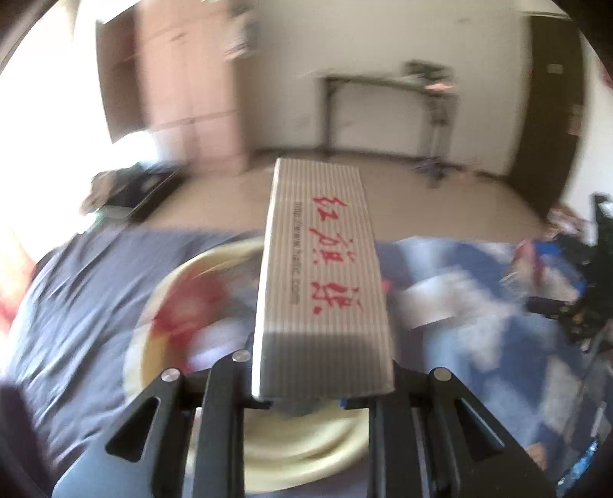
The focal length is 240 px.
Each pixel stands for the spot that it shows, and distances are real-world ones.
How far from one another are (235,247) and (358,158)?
5.734 feet

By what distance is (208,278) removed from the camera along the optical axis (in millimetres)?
256

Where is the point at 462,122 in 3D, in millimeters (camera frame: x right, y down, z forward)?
(1355, -1118, 1446)

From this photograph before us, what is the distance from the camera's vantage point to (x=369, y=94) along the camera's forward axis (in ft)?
4.824

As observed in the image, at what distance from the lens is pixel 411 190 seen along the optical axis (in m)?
1.435

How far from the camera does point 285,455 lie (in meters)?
0.143

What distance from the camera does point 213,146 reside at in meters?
1.439

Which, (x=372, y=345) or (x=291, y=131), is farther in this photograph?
(x=291, y=131)

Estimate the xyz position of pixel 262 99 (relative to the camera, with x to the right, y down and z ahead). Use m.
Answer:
(-0.328, -1.210, 1.557)

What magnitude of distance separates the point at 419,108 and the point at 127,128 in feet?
7.637

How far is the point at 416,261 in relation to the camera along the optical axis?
297 mm

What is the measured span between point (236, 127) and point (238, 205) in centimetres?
56.6

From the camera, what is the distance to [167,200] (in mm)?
1343

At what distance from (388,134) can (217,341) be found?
1965 mm

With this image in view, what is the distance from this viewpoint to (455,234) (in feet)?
3.720

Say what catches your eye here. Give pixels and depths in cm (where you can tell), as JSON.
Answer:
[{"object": "silver-sided pack", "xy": [324, 275]}, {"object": "cream bowl", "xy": [299, 444], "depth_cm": 15.2}, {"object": "blue quilt", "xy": [84, 307]}]

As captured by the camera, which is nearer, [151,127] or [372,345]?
[372,345]

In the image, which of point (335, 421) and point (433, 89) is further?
point (433, 89)
